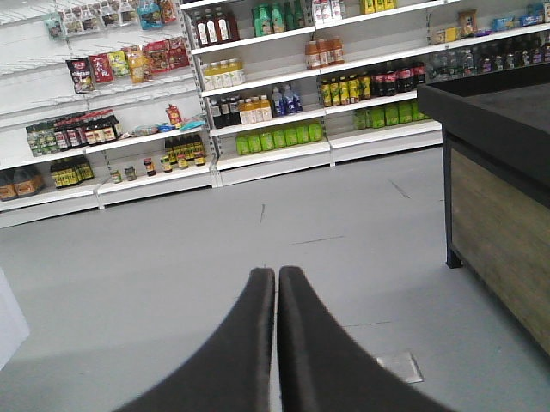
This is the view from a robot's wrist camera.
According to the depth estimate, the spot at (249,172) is 3.22 meters from the camera.
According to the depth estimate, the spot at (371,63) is 3.21 meters from the camera.
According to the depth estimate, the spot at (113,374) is 1.50 meters from the camera.
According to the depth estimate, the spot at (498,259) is 1.29 meters from the camera.
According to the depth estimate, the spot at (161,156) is 3.50 meters from the camera.
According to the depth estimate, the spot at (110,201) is 3.26 meters from the camera.
